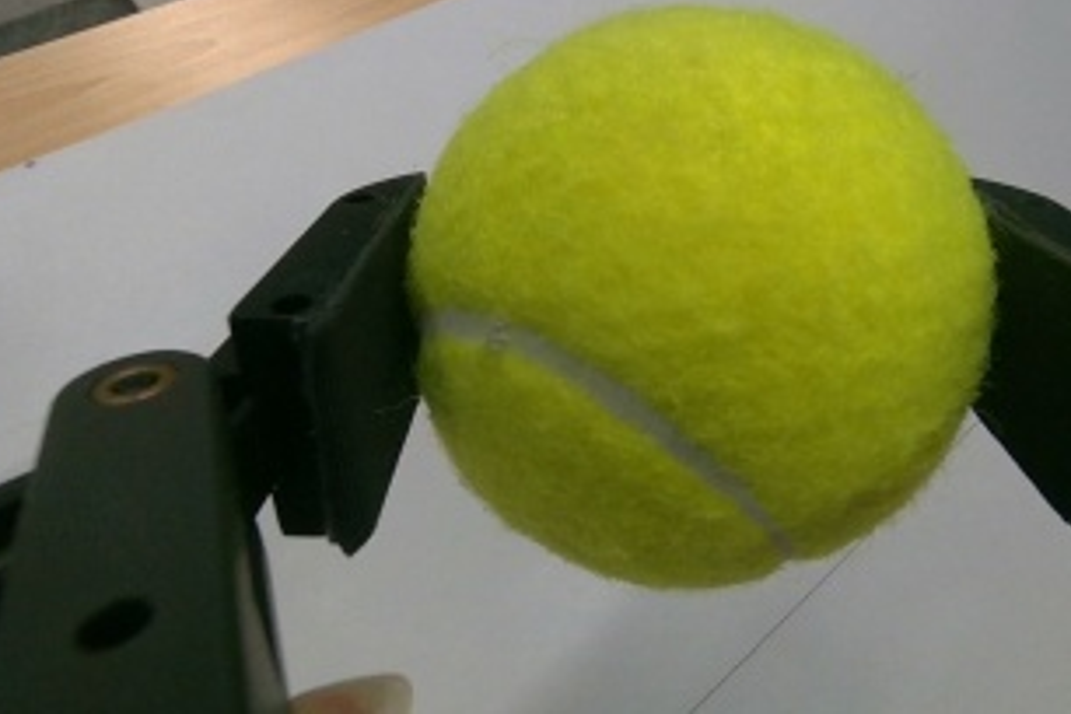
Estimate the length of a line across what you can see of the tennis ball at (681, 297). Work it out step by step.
Physical span ~ 6.6 cm
Opposite edges: (414, 297), (992, 297)
Span in the image = 992 - 414 = 578 px
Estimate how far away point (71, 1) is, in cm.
137.2
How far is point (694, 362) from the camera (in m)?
0.07
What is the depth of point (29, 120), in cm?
33.0
